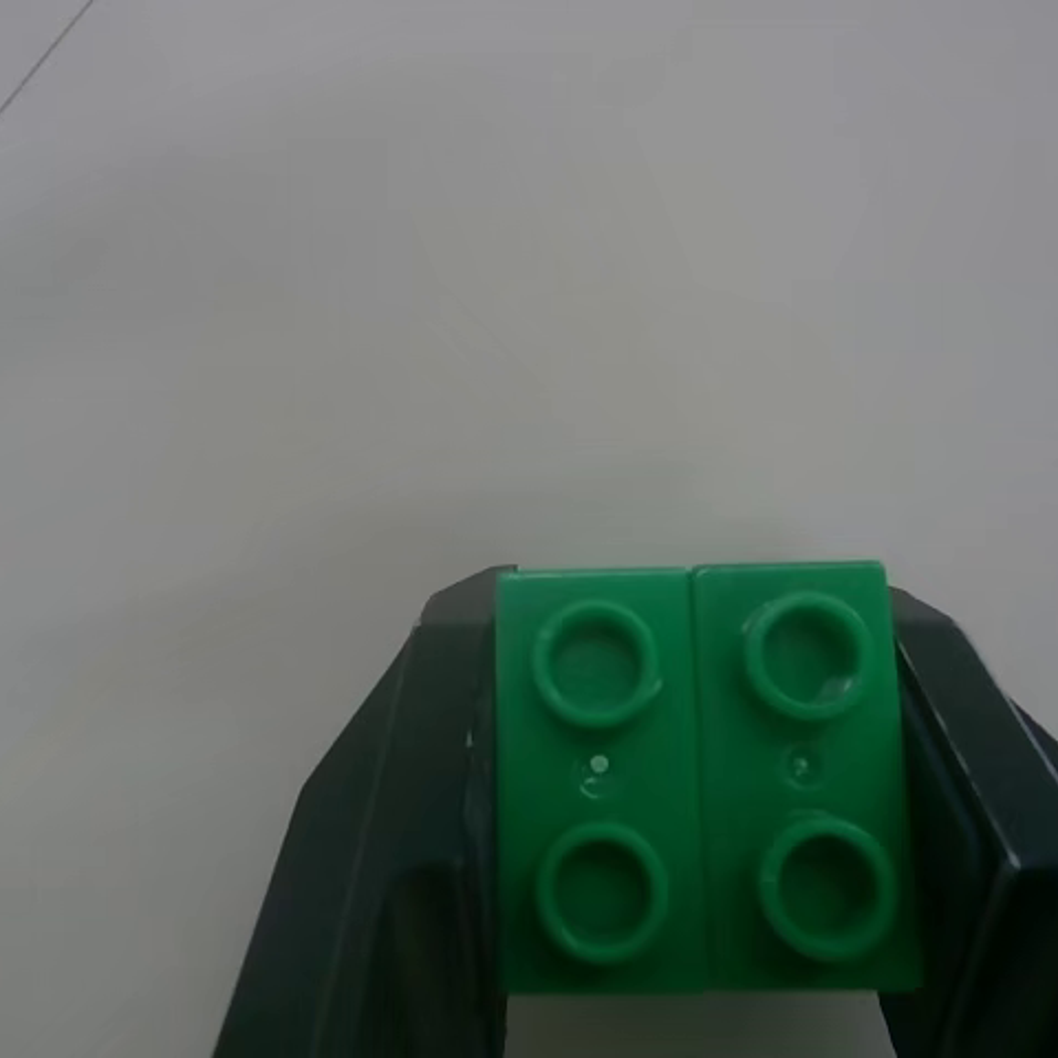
(1) the green cube at pixel (598,761), width
Solution: Roughly 16 millimeters.
(2) What is the true length of the green cube at pixel (598,761), not its size in pixels?
Solution: Probably 33 millimeters.
(3) Compute the depth of the green cube at pixel (598,761) in camera coordinates.
Solution: The green cube at pixel (598,761) sits about 70 millimeters away.
